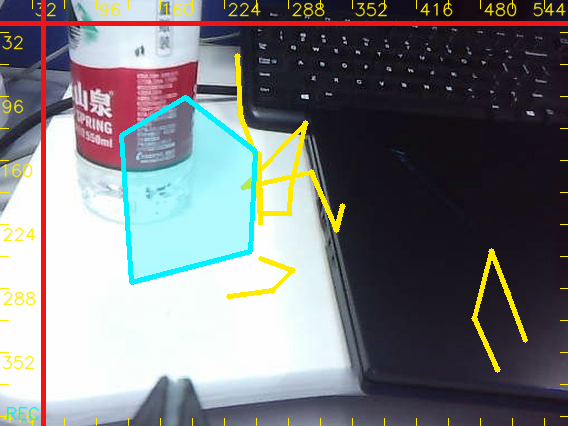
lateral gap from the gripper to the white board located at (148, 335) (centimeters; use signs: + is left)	2.3
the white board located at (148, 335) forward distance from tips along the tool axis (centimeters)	8.8
